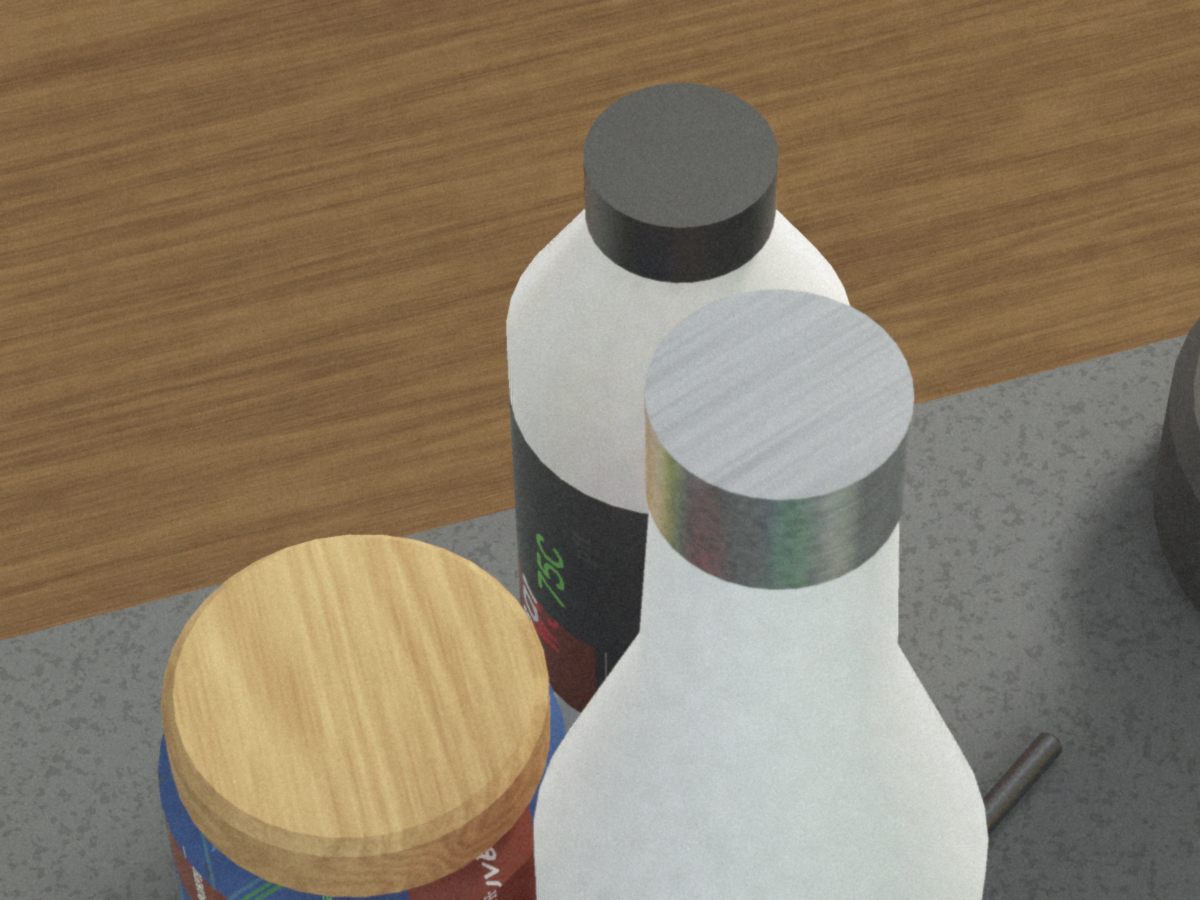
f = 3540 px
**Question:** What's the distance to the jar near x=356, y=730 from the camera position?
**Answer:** ~51.3 cm

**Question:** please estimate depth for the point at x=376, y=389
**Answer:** ~115.3 cm

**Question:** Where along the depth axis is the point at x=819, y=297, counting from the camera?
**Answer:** ~40.3 cm

